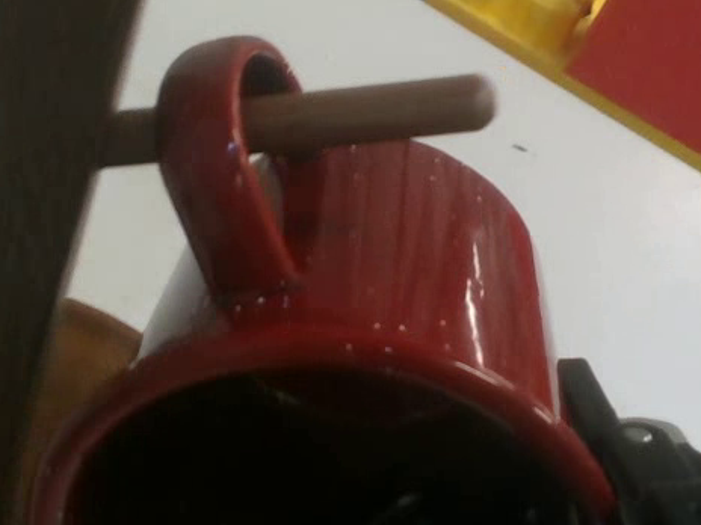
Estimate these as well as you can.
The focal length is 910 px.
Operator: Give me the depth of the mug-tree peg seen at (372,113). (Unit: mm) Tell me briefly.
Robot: The range from the camera to the mug-tree peg seen at (372,113) is 145 mm.
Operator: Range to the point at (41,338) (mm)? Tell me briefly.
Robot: Measured from the camera, the point at (41,338) is 170 mm away.
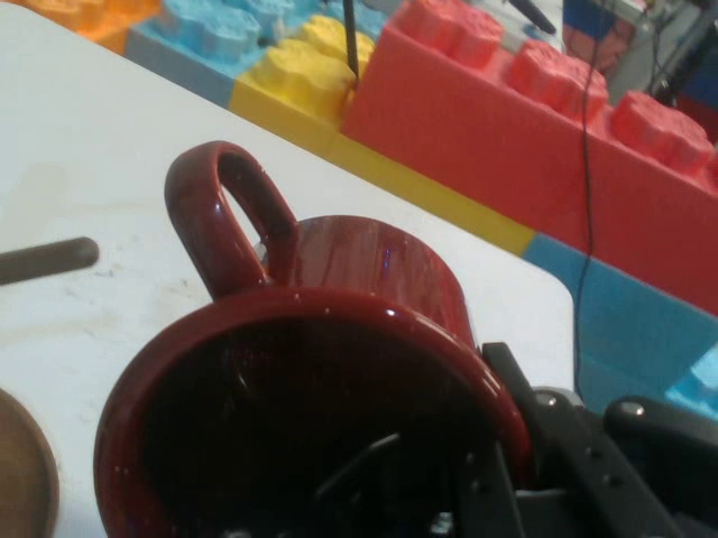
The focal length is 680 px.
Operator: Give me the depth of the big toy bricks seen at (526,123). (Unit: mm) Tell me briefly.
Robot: The range from the camera to the big toy bricks seen at (526,123) is 830 mm.
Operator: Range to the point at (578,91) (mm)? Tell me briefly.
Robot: Measured from the camera, the point at (578,91) is 820 mm away.
